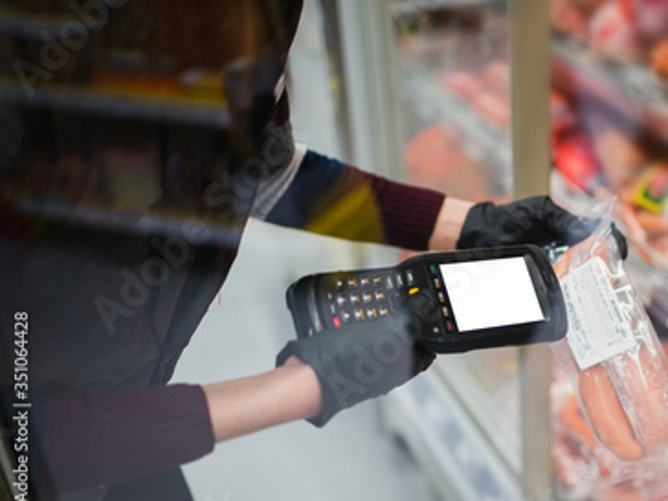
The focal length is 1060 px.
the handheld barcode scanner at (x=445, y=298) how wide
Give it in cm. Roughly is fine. About 8 cm
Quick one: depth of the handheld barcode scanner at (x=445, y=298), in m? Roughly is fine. About 0.86 m
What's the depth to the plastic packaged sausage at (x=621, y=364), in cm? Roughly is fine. About 89 cm
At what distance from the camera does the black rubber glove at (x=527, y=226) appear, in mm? About 1014 mm
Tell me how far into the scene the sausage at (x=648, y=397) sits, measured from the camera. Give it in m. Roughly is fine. About 0.90 m
